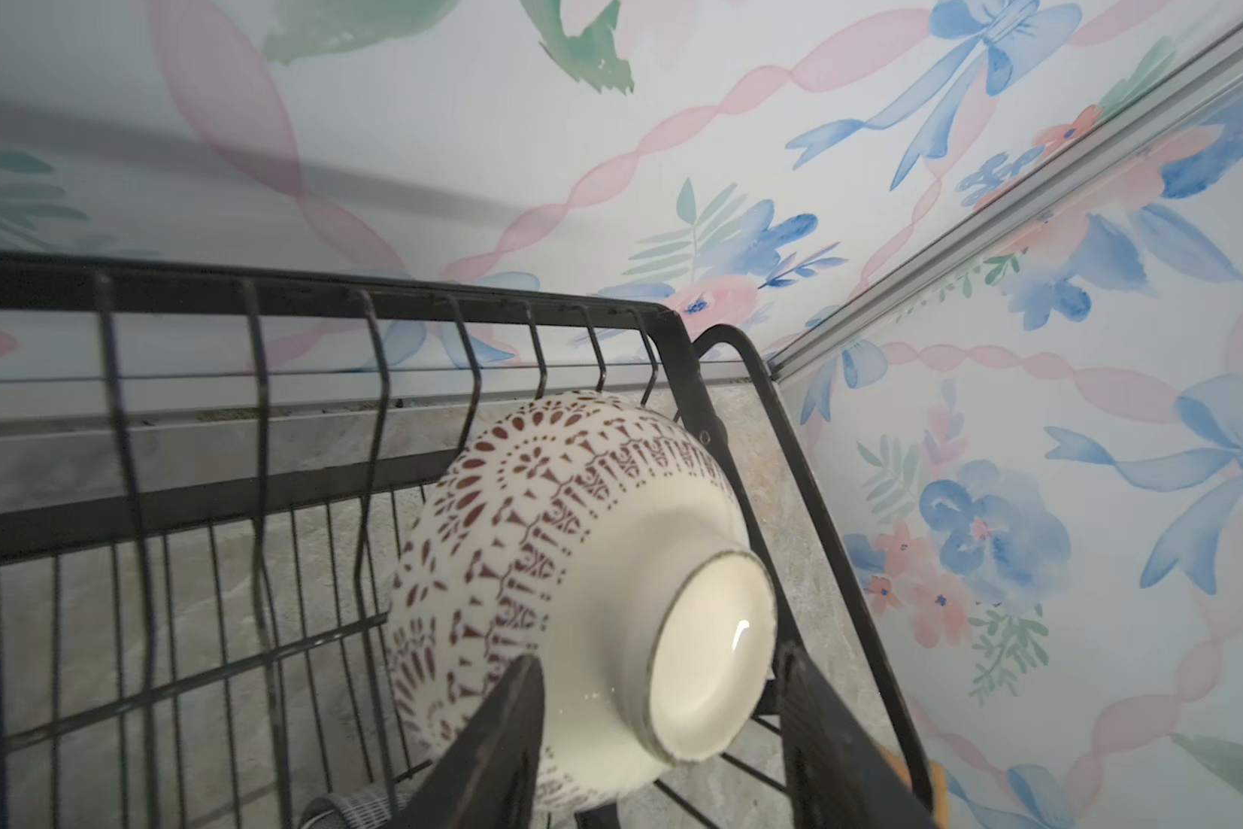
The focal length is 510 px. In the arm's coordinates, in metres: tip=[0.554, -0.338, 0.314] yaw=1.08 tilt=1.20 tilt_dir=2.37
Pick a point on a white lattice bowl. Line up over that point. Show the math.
White lattice bowl: at (573, 554)
Where the gripper would land: (614, 684)
Error right in the image ≈ -0.013 m
Error up in the image ≈ 0.024 m
Image right, in the arm's axes = (cos(yaw), sin(yaw)) = (cos(1.08), sin(1.08)) = (0.471, 0.882)
Image up, in the arm's axes = (-sin(yaw), cos(yaw)) = (-0.882, 0.471)
Move = error right * image right + error up * image up = -0.013 * (0.471, 0.882) + 0.024 * (-0.882, 0.471) = (-0.027, 0.000) m
Goal = tip + move = (0.554, -0.338) + (-0.027, 0.000) = (0.527, -0.338) m
Distance to move = sqrt((-0.027)^2 + 0.000^2) = 0.027 m
Lined up already (within 0.02 m)? 0.027 >= 0.02, so no
